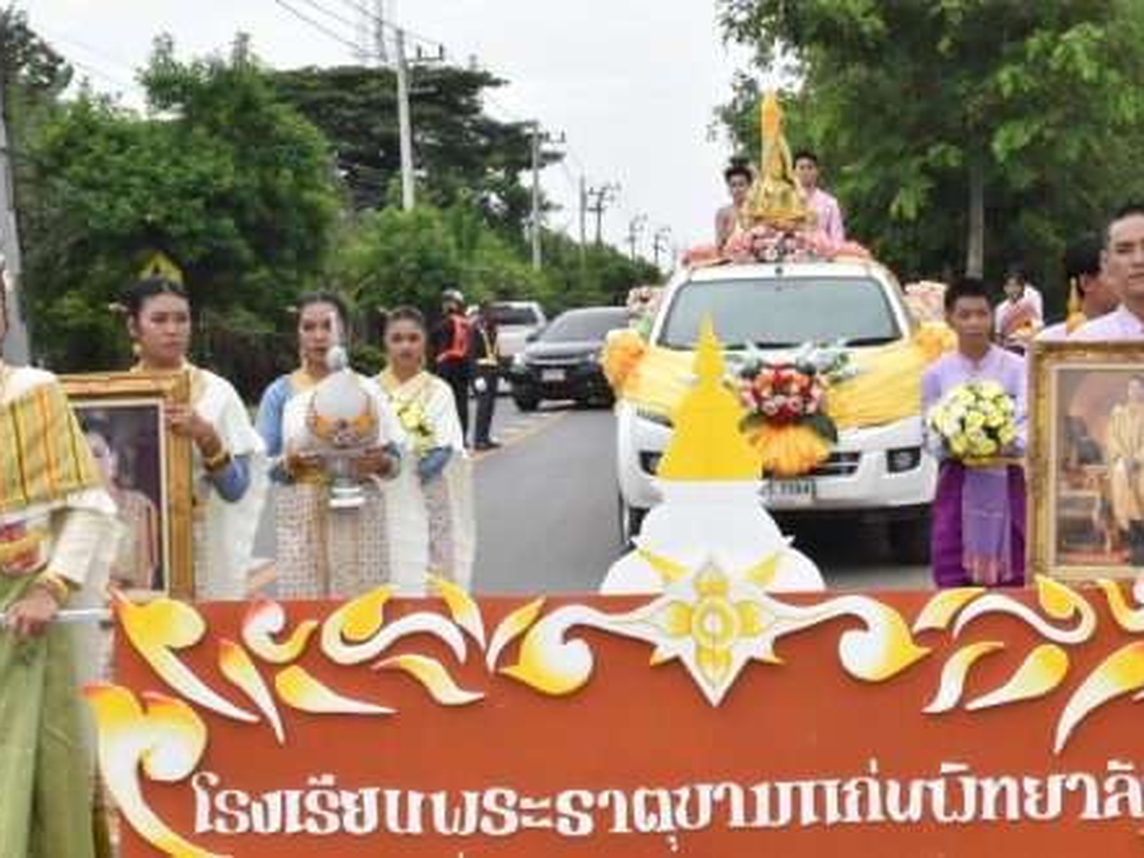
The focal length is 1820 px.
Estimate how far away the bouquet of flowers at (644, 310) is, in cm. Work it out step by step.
Opposite edges: (651, 284), (637, 334)
True span ≈ 35.8 cm
Span in pixels = √((651 - 637)² + (334 - 284)²) = 52 px
Distance = focal length × true span / span in pixels = 1820 × 35.8 / 52 = 1253.0 cm
